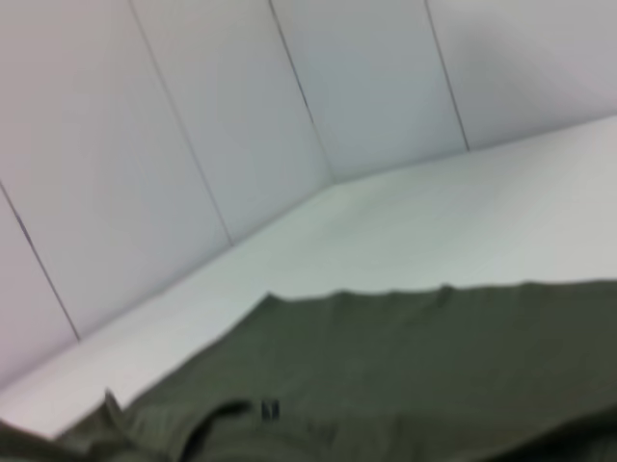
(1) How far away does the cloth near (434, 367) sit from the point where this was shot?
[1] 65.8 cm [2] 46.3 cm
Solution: [2]
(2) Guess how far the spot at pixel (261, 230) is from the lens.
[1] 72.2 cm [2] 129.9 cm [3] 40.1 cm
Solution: [2]
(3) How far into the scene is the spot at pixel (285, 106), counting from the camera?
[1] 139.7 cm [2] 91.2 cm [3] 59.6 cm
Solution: [1]
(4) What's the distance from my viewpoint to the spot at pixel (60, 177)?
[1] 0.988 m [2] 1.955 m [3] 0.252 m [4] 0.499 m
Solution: [1]
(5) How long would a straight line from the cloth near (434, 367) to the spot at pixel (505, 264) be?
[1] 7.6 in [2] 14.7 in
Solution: [1]
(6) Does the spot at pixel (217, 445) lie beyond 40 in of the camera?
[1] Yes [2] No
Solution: [2]
